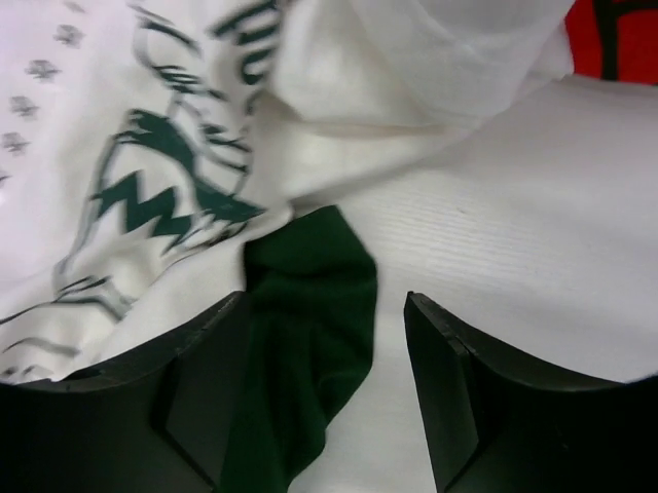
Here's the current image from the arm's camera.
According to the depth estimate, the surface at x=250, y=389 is 18.6 cm from the camera.
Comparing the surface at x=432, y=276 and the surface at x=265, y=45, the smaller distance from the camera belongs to the surface at x=265, y=45.
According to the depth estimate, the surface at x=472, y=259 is 19.9 cm from the camera.
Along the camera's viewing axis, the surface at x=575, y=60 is 17.1 cm out.
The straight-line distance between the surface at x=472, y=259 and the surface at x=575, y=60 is 9.7 cm.
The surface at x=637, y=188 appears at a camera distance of 19.8 cm.
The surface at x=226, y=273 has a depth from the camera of 19.1 cm.
